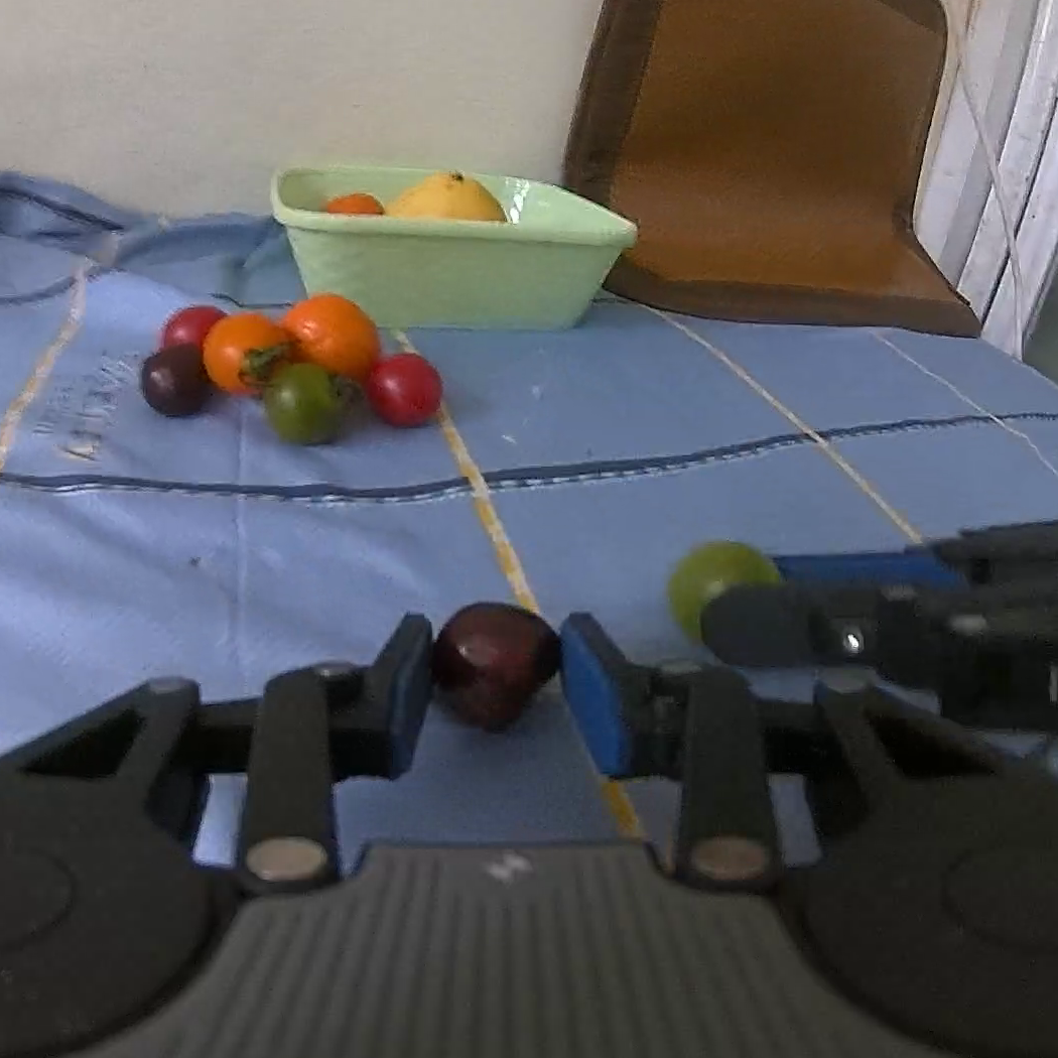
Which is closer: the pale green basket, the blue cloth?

the blue cloth

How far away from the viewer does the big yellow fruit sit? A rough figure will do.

35 cm

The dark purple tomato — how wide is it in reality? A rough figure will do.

2 cm

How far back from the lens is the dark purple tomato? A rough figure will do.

14 cm

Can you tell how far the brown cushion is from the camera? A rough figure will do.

50 cm

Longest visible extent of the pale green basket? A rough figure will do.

15 cm

